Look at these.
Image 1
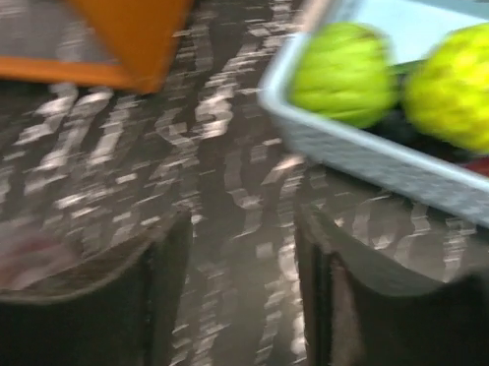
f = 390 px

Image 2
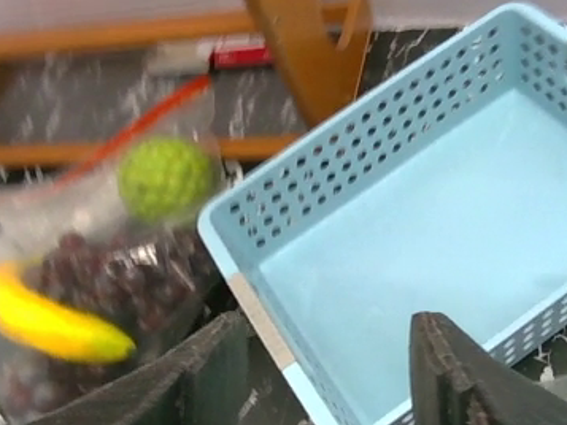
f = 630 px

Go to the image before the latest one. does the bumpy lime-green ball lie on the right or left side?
right

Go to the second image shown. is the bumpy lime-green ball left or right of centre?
left

